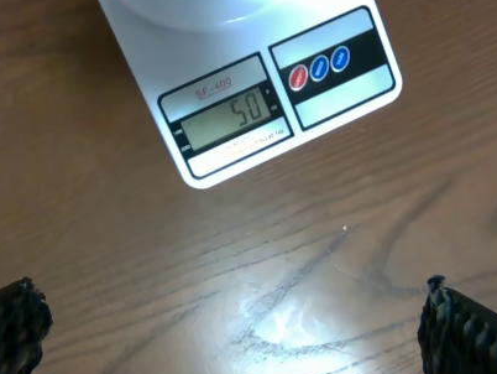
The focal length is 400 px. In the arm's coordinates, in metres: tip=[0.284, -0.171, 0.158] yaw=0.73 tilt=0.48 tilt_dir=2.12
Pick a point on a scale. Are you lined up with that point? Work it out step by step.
Scale: pixel (260, 56)
Spot straight below the gripper: (212, 226)
Offset right in the image ≈ 0.028 m
Offset up in the image ≈ 0.103 m
Image right, in the arm's axes = (cos(yaw), sin(yaw)) = (cos(0.73), sin(0.73)) = (0.745, 0.667)
Image up, in the arm's axes = (-sin(yaw), cos(yaw)) = (-0.667, 0.745)
Move = offset right × image right + offset up × image up = 0.028 × (0.745, 0.667) + 0.103 × (-0.667, 0.745) = (-0.048, 0.095) m
Goal = tip + move = (0.284, -0.171) + (-0.048, 0.095) = (0.236, -0.076) m
Length of the move = √((-0.048)² + 0.095²) = 0.106 m
Lined up (within 0.02 m)? 0.106 ≥ 0.02, so no
